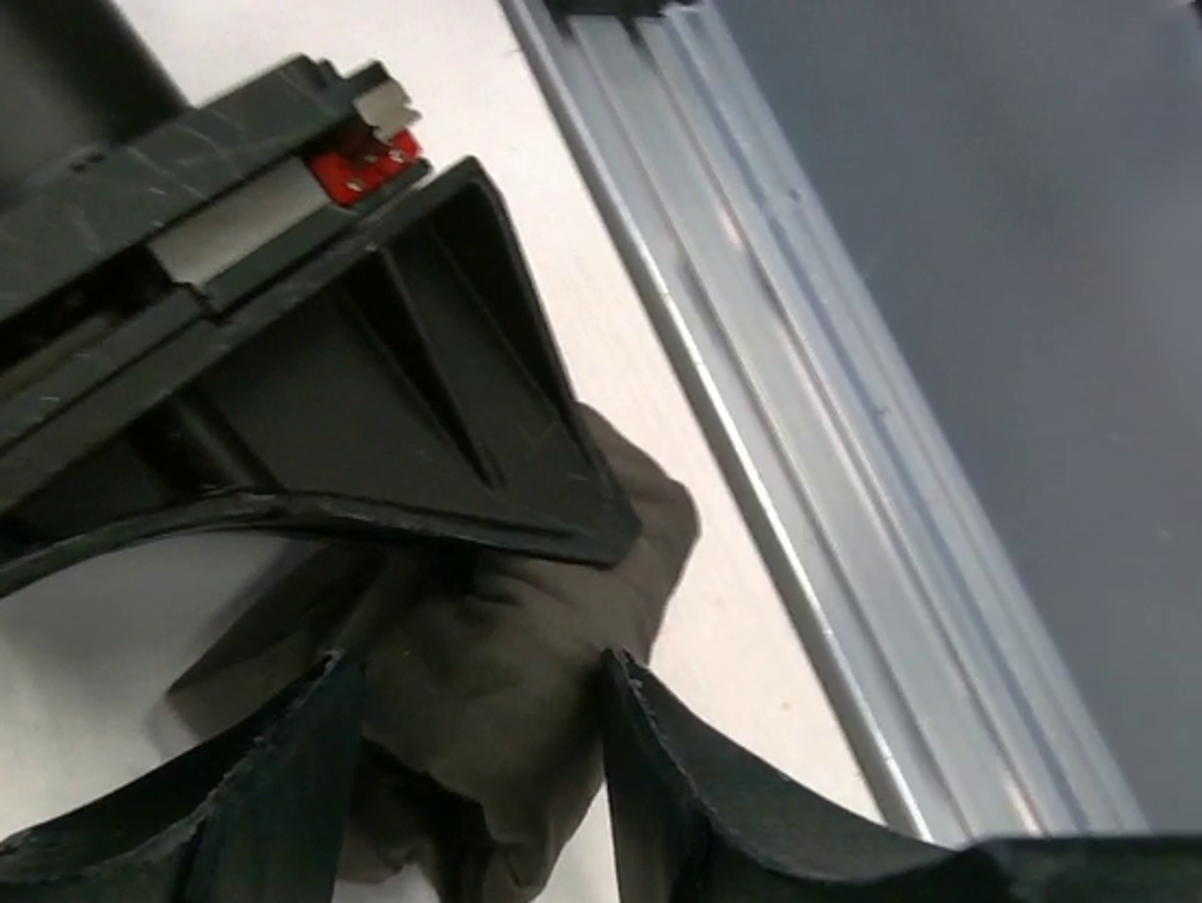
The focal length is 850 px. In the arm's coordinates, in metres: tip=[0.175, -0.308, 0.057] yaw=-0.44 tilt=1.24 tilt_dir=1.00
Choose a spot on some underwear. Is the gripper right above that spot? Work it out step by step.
Underwear: pixel (487, 730)
Where the gripper would land: (485, 668)
Offset right in the image ≈ 0.001 m
Offset up in the image ≈ -0.011 m
Image right, in the arm's axes = (cos(yaw), sin(yaw)) = (cos(-0.44), sin(-0.44)) = (0.905, -0.426)
Image up, in the arm's axes = (-sin(yaw), cos(yaw)) = (0.426, 0.905)
Move = offset right × image right + offset up × image up = 0.001 × (0.905, -0.426) + (-0.011) × (0.426, 0.905) = (-0.004, -0.010) m
Goal = tip + move = (0.175, -0.308) + (-0.004, -0.010) = (0.171, -0.318) m
Length of the move = √((-0.004)² + (-0.010)²) = 0.011 m
Lined up (within 0.02 m)? 0.011 < 0.02, so yes
